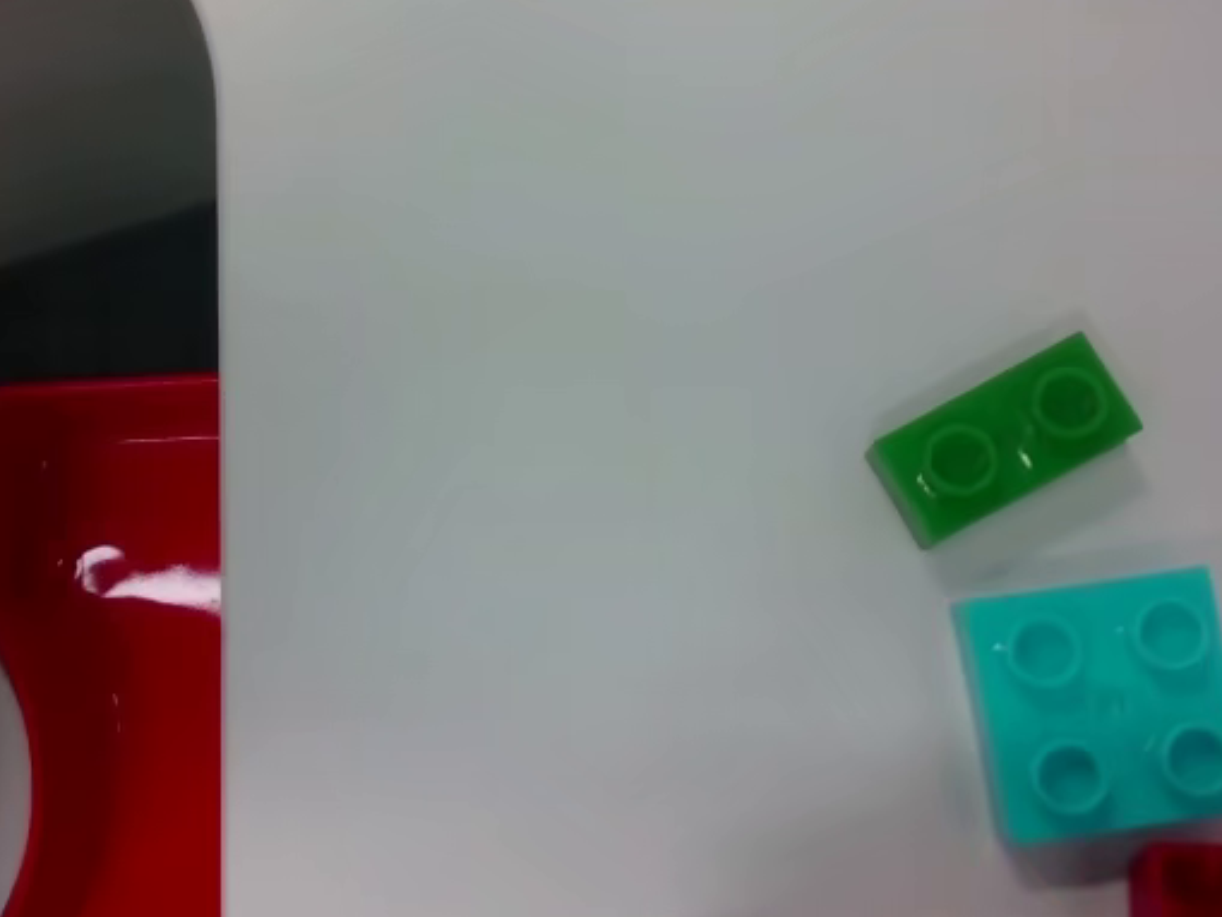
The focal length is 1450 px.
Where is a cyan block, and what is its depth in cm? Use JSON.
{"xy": [1103, 682], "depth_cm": 18.7}
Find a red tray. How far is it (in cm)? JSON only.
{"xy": [82, 483], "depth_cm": 71.3}
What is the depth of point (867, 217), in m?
0.212
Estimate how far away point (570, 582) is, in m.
0.207
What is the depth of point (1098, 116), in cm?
21.0
